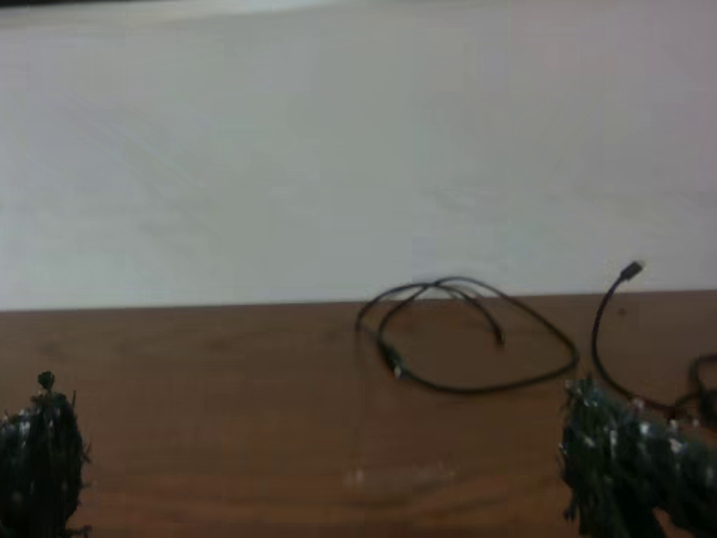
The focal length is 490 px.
the depth at point (330, 492)? Answer in centimeters. A rough figure will do. Leave out the unit.
35
Check which of point (90, 495) and point (47, 195) is farther from the camera.
point (47, 195)
What's the range from the camera to point (108, 393)? Answer in centimeters. A rough figure will do. Leave out the unit.
46
Give the depth of point (522, 281) relative to the camera. Answer in centimeters. A rough figure will do. Leave out the unit.
65
